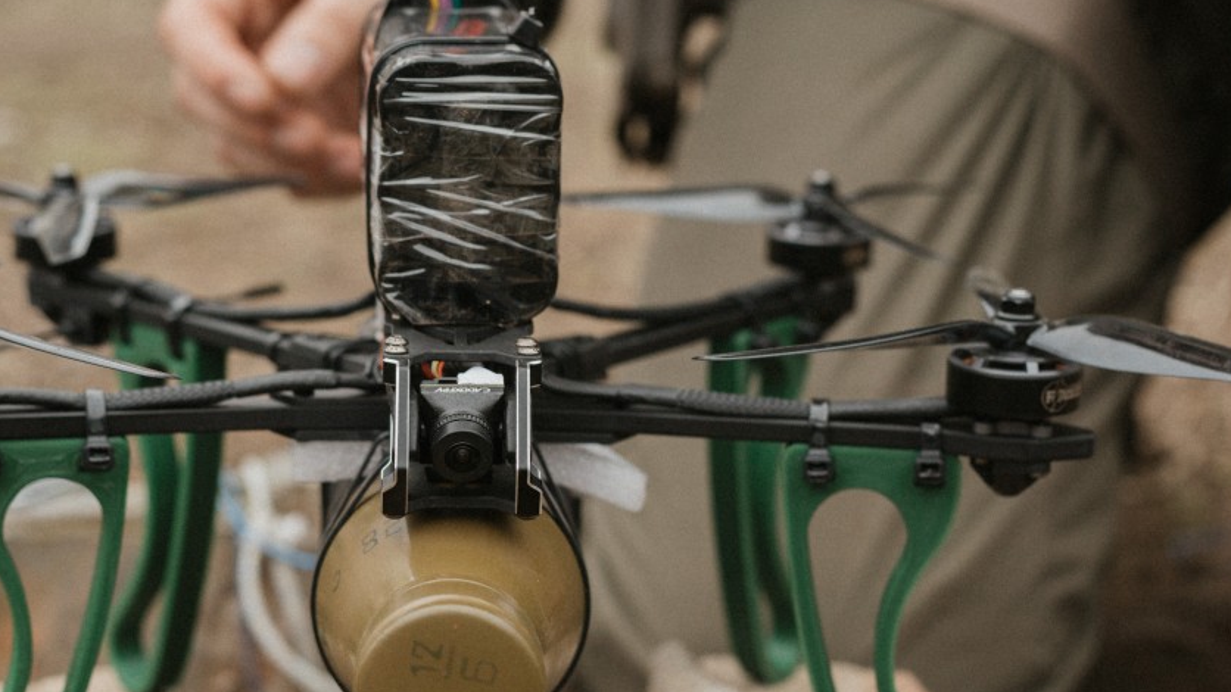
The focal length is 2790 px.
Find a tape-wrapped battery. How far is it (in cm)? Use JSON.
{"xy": [461, 168], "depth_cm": 69.8}
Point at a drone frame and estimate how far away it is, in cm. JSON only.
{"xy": [376, 410], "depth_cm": 73.1}
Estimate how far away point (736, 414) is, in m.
0.739
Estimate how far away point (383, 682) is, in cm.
67.6
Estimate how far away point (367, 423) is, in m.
0.733
